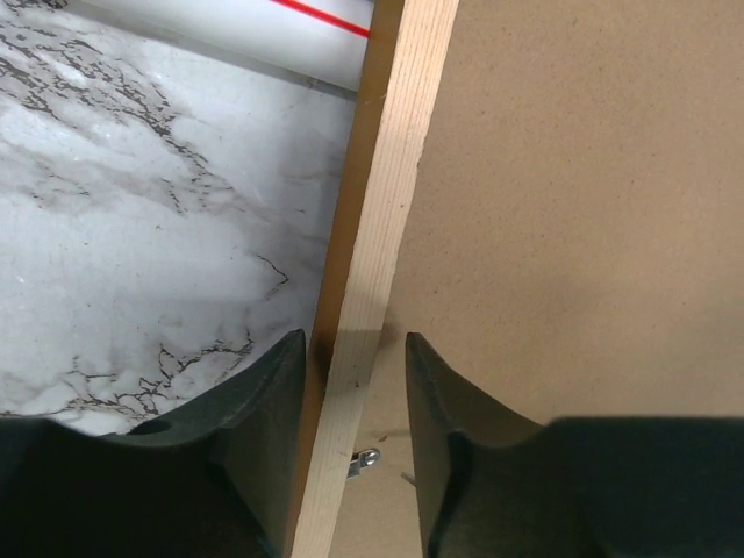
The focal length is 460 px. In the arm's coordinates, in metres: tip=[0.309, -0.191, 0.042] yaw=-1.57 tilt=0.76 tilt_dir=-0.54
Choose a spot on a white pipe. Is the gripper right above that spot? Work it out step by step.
White pipe: pixel (298, 35)
Going straight down, the gripper lands at: (355, 342)
Error right in the picture ≈ -0.015 m
Error up in the picture ≈ 0.090 m
Picture right, in the arm's axes = (cos(yaw), sin(yaw)) = (cos(-1.57), sin(-1.57)) = (0.001, -1.000)
Picture up, in the arm's axes = (-sin(yaw), cos(yaw)) = (1.000, 0.001)
Move = error right × picture right + error up × picture up = -0.015 × (0.001, -1.000) + 0.090 × (1.000, 0.001) = (0.090, 0.015) m
Goal = tip + move = (0.309, -0.191) + (0.090, 0.015) = (0.399, -0.176) m
Distance to move = √(0.090² + 0.015²) = 0.091 m
Lined up (within 0.02 m)? 0.091 ≥ 0.02, so no
